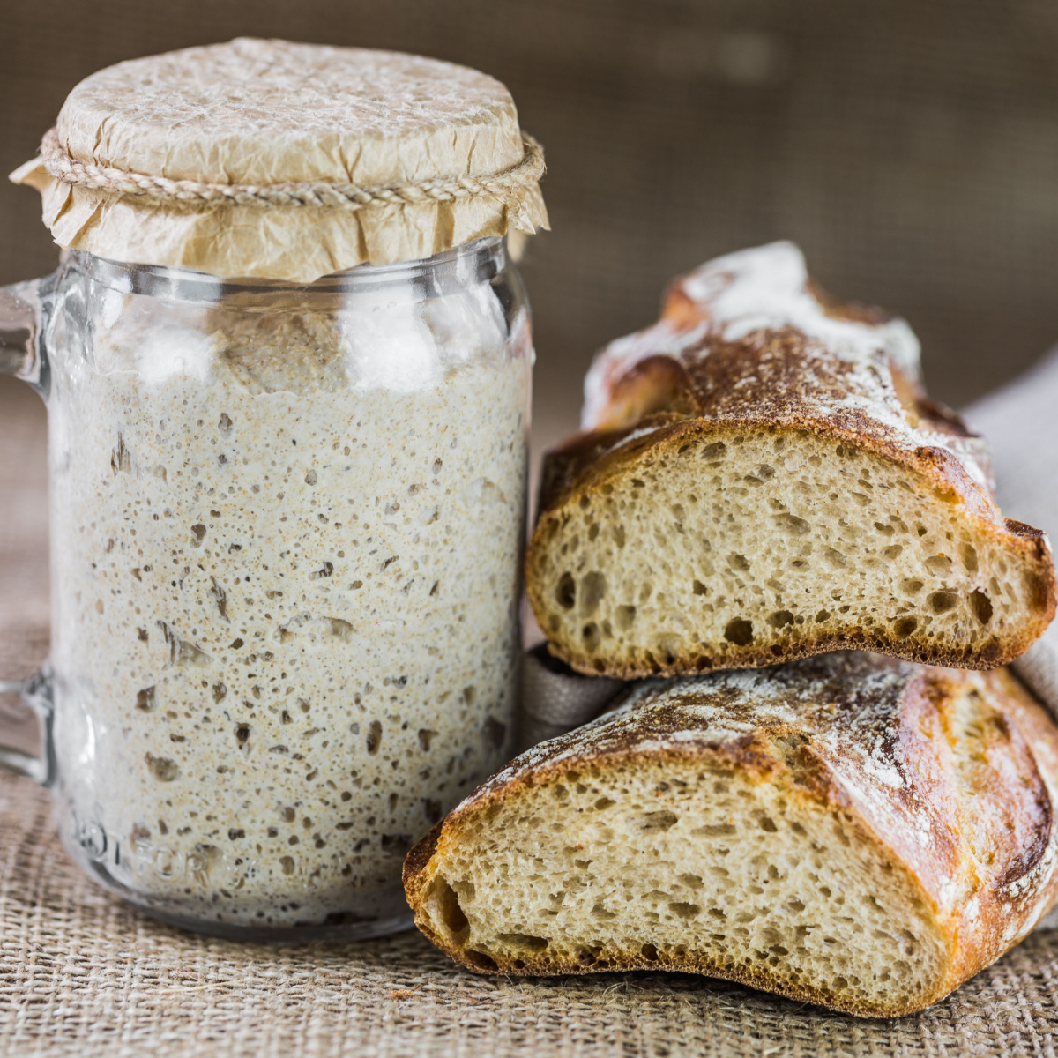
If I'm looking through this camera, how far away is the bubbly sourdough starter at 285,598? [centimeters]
36.1cm.
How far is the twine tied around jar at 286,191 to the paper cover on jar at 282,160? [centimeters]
0.5cm.
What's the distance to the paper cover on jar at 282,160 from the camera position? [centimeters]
33.6cm.
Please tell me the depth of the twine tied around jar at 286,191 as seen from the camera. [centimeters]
33.5cm.
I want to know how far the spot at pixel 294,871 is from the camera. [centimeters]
37.8cm.
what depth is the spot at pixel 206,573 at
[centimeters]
36.0cm.
